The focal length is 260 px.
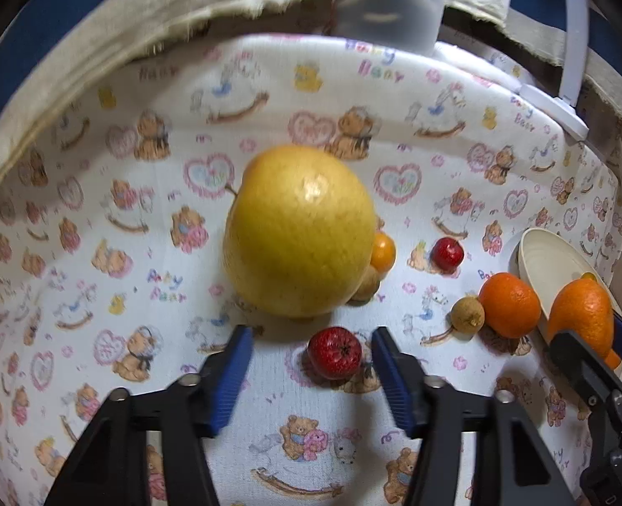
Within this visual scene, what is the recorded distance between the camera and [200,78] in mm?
112

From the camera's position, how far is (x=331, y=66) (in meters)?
0.116

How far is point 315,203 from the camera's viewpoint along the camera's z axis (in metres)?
0.099

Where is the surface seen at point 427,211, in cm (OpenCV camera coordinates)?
(9.2, -3.3, 18.5)

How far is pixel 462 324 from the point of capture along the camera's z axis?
0.136 meters

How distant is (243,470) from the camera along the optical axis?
8.5cm

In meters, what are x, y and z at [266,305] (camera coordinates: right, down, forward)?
(-0.021, 0.025, 0.120)

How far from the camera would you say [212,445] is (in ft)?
0.302

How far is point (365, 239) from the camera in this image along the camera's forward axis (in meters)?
0.112

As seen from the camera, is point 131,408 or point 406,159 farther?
point 406,159

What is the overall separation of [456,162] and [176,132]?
19.5cm

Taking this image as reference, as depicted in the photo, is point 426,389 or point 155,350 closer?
point 426,389

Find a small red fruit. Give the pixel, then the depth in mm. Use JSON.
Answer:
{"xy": [334, 353], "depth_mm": 114}

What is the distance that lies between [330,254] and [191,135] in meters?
0.118

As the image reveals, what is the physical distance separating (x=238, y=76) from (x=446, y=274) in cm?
20.0

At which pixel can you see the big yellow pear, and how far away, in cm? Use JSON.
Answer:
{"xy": [300, 232], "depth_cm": 9.7}

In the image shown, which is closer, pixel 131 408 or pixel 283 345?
pixel 131 408

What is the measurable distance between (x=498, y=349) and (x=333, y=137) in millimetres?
182

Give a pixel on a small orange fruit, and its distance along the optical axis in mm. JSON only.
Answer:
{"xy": [383, 251], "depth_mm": 164}

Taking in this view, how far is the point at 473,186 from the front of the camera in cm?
17.3

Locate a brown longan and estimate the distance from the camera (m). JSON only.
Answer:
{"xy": [468, 315], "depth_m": 0.134}
